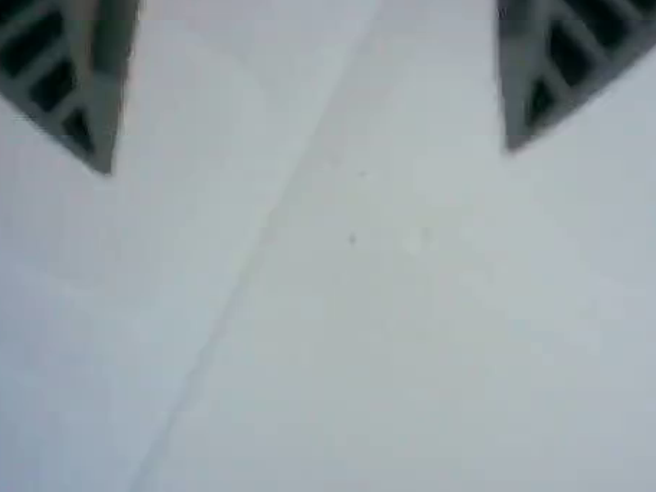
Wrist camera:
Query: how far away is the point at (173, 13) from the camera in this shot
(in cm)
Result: 25.5 cm
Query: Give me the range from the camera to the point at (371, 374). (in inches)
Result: 10.4 in
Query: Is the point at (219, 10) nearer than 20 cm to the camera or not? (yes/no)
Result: no
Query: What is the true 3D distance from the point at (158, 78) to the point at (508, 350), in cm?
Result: 17.6 cm
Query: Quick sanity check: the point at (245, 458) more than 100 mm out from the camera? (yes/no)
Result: yes
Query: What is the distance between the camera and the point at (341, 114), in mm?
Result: 262 mm
